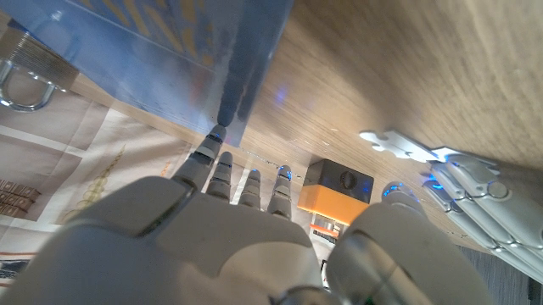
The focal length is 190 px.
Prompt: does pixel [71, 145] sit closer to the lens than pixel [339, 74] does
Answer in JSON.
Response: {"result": false}

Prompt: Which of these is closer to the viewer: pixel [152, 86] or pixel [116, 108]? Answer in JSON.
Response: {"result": "pixel [152, 86]"}

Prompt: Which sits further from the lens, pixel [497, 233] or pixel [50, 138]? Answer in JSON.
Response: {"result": "pixel [50, 138]"}

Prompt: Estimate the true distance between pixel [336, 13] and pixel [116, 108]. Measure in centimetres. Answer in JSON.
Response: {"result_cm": 56.2}

